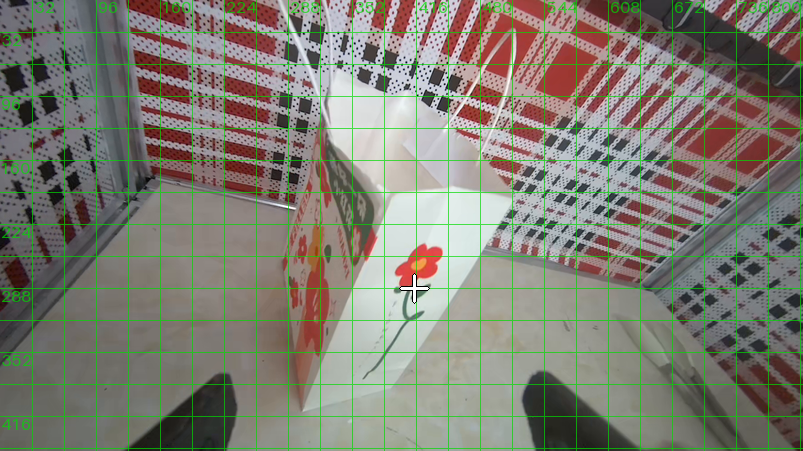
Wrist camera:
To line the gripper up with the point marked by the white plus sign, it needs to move 3.0 cm to the right.
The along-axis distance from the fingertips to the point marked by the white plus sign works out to 13.3 cm.
